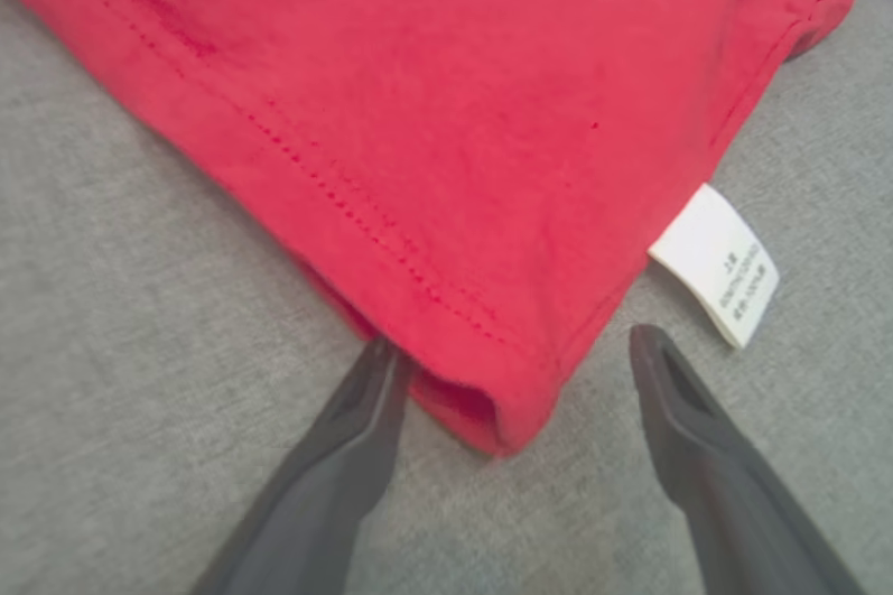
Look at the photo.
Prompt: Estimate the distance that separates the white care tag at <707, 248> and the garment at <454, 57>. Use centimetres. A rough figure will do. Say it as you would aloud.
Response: Seven centimetres

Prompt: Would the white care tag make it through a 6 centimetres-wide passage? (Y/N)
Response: Y

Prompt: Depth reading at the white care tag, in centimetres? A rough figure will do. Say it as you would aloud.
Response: Twelve centimetres

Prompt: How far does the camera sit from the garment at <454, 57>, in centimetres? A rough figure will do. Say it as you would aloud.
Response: Twelve centimetres

